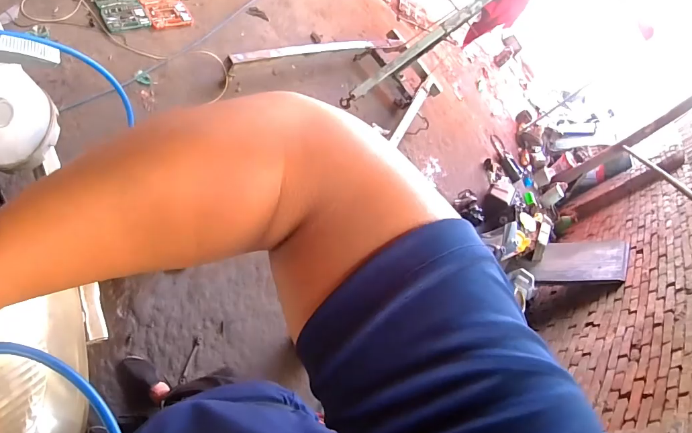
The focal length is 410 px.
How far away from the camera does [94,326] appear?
0.510 meters

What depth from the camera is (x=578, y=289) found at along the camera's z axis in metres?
2.727

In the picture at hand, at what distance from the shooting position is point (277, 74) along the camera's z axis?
2.240 metres

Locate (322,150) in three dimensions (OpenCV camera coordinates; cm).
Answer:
(-1.1, -3.2, 20.0)

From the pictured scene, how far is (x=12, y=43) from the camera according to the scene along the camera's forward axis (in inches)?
13.06

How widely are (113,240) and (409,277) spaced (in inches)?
5.62

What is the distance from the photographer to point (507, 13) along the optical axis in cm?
216.1

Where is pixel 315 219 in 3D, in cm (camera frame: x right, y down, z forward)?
(-1.4, 0.2, 19.7)

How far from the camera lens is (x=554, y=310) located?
9.049 feet

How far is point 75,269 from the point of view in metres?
0.179

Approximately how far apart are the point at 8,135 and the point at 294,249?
51.9 centimetres

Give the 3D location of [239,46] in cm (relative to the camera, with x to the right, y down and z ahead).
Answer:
(-55.5, -96.4, 213.2)

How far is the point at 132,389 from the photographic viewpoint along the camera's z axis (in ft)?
3.981

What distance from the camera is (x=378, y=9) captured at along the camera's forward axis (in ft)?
10.576
